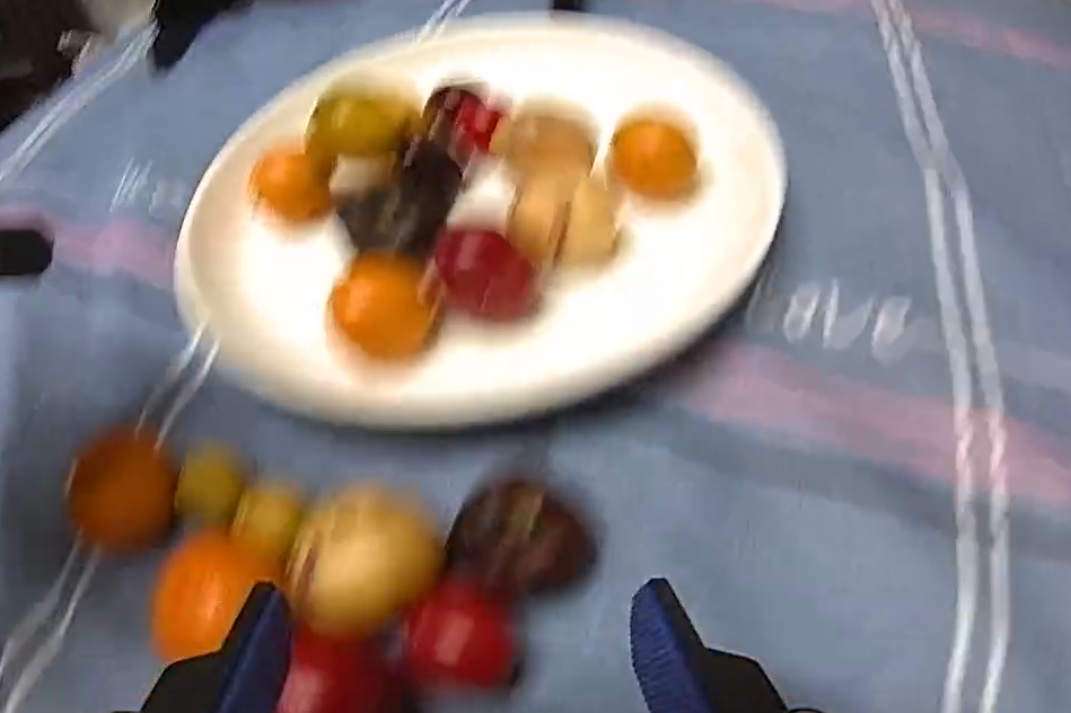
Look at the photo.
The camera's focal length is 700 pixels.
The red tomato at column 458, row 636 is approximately 29 mm in width.
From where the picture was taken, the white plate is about 286 mm away.
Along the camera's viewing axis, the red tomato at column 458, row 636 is 173 mm out.
